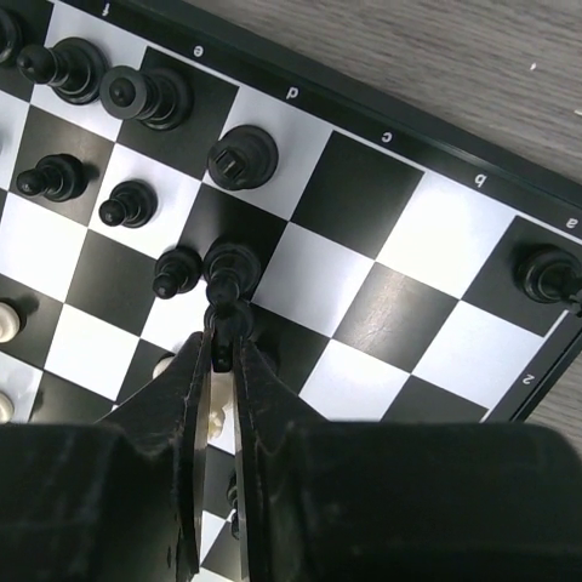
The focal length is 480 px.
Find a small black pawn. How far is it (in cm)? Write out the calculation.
Position in the image: (56, 178)
Edges: (51, 155), (51, 200)
Size in the image = 200 - 155 = 45 px
Physical size ≈ 1.5 cm
Distance = focal length · physical size / size in the image = 480 · 1.5 / 45 = 16.0 cm
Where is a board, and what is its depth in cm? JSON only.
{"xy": [388, 229], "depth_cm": 15.2}
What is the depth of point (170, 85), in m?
0.138
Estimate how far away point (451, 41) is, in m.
0.147
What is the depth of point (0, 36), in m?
0.141
